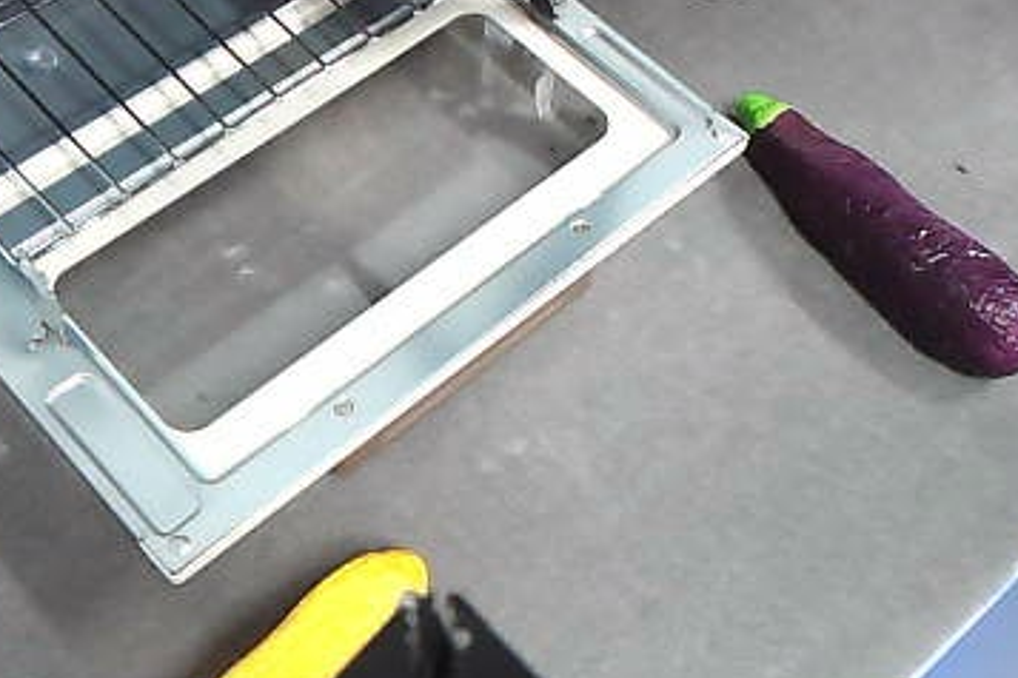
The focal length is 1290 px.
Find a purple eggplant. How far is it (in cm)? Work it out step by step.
Position in the image: (931, 277)
Edge pixels: (848, 281), (912, 197)
Apparent size = √((912 − 848)² + (281 − 197)²) = 106 px
Physical size ≈ 4.1 cm
Distance = focal length × physical size / apparent size = 1290 × 4.1 / 106 = 49.9 cm
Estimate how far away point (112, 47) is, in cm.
55.2
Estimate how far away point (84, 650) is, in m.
0.456
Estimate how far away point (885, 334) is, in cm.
53.2
